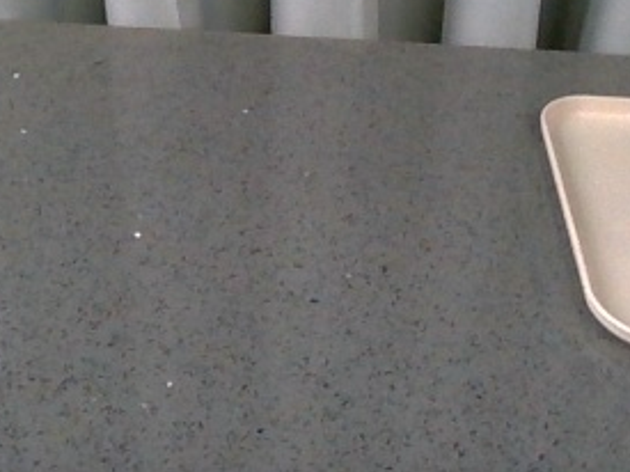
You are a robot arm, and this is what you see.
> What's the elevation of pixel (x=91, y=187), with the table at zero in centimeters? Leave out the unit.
0.0
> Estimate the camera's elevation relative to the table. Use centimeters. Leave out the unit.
30.2
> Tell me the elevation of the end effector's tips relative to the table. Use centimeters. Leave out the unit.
23.2
